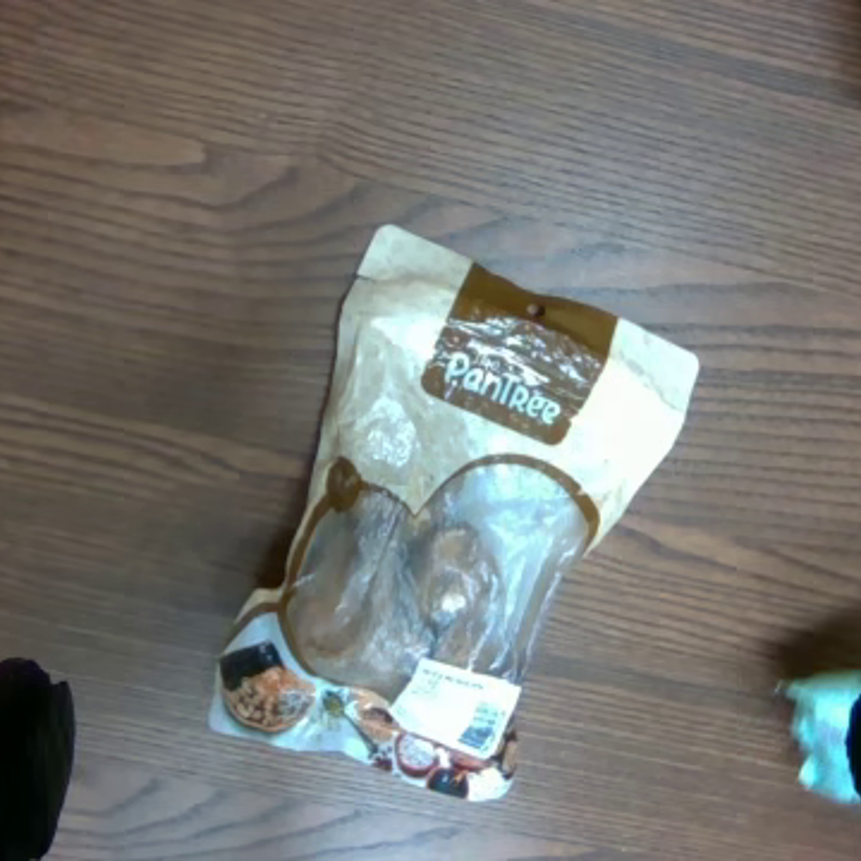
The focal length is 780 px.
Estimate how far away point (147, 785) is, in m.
0.359
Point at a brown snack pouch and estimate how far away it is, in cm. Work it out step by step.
Location: (508, 395)
Opposite edges: (356, 757), (540, 297)
Size in pixels = √((540 − 356)² + (757 − 297)²) = 495 px
Physical size ≈ 21.5 cm
Depth = focal length × physical size / size in pixels = 780 × 21.5 / 495 = 33.9 cm
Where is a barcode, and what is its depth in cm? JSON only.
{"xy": [474, 740], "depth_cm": 33.3}
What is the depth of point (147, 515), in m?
0.346
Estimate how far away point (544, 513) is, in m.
0.341
